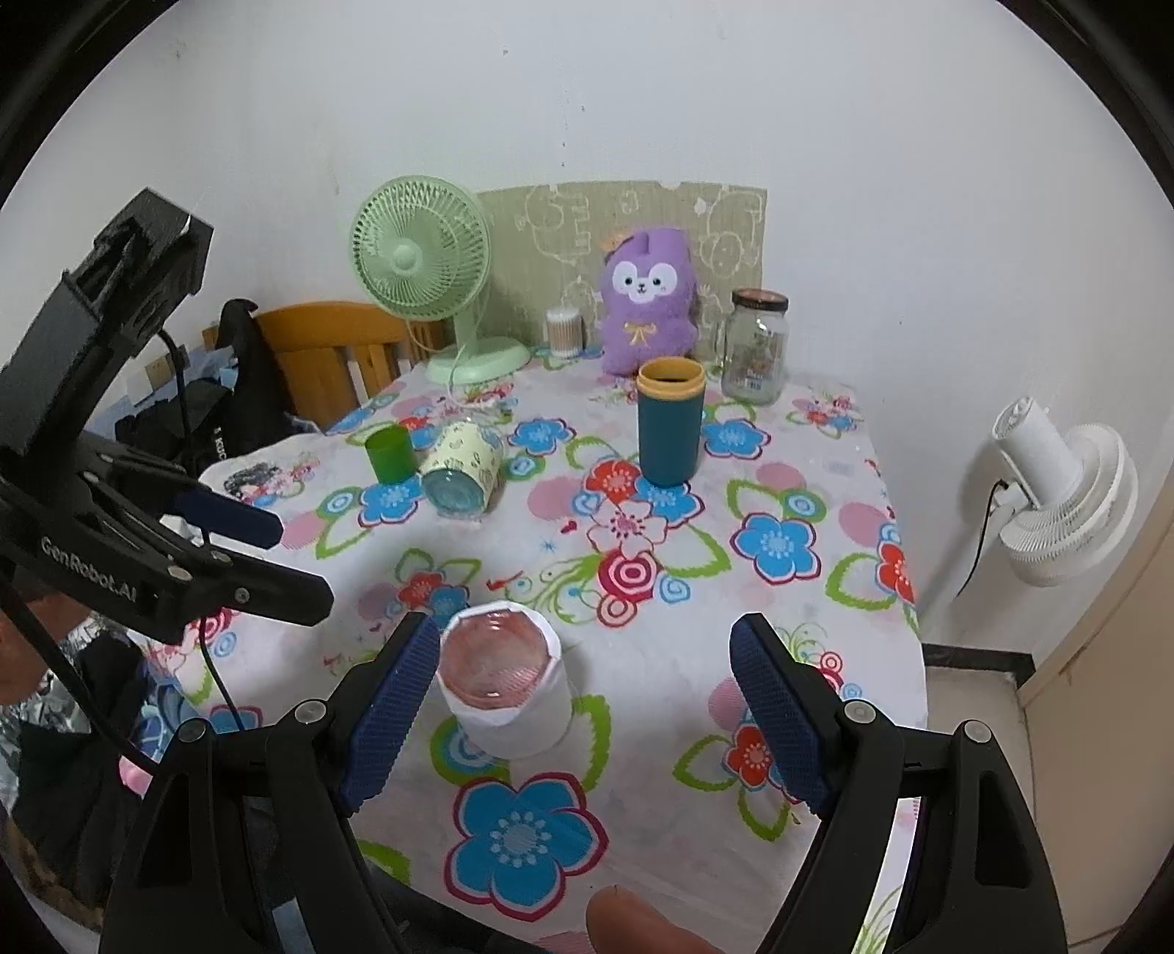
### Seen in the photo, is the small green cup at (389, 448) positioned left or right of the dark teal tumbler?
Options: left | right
left

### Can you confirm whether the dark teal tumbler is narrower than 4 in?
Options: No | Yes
Yes

